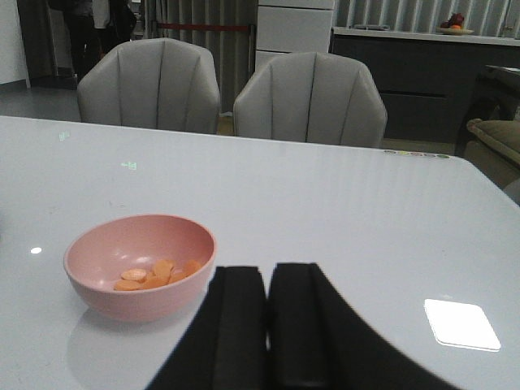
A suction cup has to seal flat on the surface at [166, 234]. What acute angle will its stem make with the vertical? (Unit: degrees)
65

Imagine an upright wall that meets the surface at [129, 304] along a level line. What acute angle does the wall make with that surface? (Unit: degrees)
13

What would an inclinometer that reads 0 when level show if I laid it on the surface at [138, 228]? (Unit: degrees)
54

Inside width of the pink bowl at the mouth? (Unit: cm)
12.4

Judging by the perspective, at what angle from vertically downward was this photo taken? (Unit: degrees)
65

